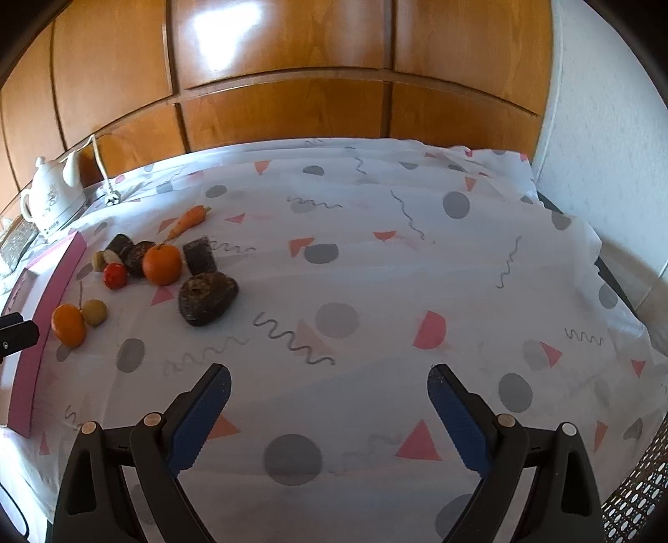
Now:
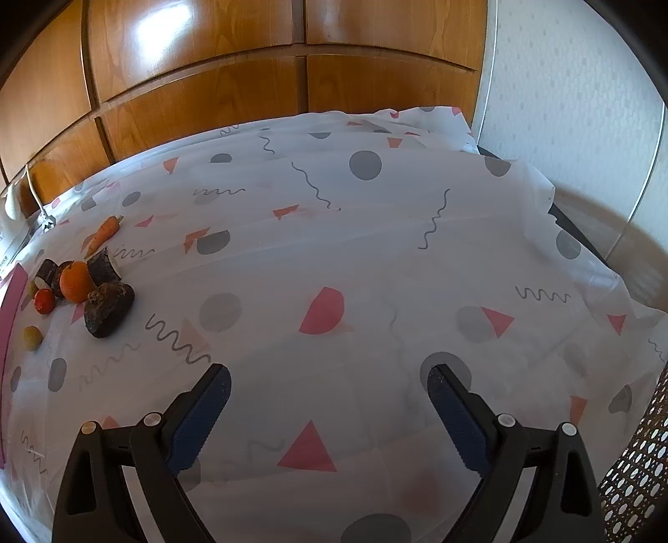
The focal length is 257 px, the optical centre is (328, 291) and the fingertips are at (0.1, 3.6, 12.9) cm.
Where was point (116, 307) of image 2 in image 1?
[223, 299]
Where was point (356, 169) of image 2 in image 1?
[448, 207]
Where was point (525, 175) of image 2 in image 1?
[581, 232]
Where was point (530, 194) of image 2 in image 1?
[582, 249]
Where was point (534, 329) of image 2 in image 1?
[575, 364]
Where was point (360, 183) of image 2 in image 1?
[450, 221]
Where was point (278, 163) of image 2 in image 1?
[374, 187]
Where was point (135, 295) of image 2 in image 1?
[238, 290]
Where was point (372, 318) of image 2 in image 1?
[466, 341]
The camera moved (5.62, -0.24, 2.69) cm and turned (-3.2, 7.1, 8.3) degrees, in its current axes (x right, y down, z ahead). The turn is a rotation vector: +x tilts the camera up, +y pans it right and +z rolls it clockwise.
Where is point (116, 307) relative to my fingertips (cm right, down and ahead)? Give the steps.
In image 1: (223, 299)
Lens distortion: too large to triangulate
Estimated depth ≈ 13.7 cm
Right of the camera ≈ -15.2 cm
Down from the camera ≈ 1.1 cm
From the fingertips = (right, down, depth) - fingertips = (-15.2, 1.1, 13.7) - (0.1, 3.6, 12.9) = (-15.3, -2.5, 0.8) cm
Is that point where the fingertips would close? no
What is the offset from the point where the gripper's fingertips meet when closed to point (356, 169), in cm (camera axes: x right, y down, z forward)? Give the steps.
In image 1: (448, 207)
Lens distortion: too large to triangulate
Estimated depth ≈ 22.7 cm
Right of the camera ≈ 2.6 cm
Down from the camera ≈ -11.8 cm
From the fingertips = (right, down, depth) - fingertips = (2.6, -11.8, 22.7) - (0.1, 3.6, 12.9) = (2.5, -15.4, 9.8) cm
Is that point where the fingertips would close? no
